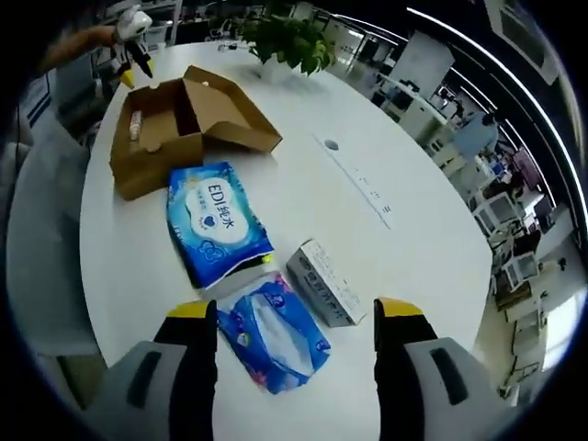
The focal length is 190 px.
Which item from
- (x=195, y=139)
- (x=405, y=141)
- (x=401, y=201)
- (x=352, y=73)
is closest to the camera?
(x=195, y=139)

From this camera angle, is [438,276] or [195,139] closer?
[195,139]

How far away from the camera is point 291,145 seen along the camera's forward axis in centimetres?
42.3

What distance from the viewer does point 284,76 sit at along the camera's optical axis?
630 mm

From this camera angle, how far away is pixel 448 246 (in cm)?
41.8

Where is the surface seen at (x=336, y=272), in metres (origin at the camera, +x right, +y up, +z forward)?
(0.050, -0.066, 0.221)

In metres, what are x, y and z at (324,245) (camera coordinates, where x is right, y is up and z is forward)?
(0.048, -0.046, 0.309)

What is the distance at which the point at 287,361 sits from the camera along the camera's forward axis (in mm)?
154

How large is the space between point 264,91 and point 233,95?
0.17 meters

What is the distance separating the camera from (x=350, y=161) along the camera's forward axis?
45.9cm

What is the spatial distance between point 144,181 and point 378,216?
44.4 centimetres

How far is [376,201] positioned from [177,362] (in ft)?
1.42

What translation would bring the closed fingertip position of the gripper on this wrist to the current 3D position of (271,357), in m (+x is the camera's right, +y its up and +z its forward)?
(-0.034, -0.083, 0.025)

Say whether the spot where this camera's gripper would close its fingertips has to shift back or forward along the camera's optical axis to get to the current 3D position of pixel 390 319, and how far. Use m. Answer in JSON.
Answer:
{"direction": "back", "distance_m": 0.049}

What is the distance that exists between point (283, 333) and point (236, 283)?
0.10 metres

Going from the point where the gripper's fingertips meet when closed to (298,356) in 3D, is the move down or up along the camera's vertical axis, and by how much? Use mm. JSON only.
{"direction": "down", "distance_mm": 87}

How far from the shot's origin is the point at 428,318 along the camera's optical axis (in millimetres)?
284

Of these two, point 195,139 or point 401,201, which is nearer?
point 195,139

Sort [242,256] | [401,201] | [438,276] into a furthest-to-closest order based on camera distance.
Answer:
1. [401,201]
2. [438,276]
3. [242,256]

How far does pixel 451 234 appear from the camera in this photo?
0.45m

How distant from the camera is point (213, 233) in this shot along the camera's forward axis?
224 mm

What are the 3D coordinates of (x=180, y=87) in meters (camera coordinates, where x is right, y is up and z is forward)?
(-0.290, 0.329, 0.345)

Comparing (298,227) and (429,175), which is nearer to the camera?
(298,227)

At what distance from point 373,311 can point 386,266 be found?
0.09 m

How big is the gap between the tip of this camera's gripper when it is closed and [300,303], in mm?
90

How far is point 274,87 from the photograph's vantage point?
1.947 feet

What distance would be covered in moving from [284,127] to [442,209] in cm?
55.4
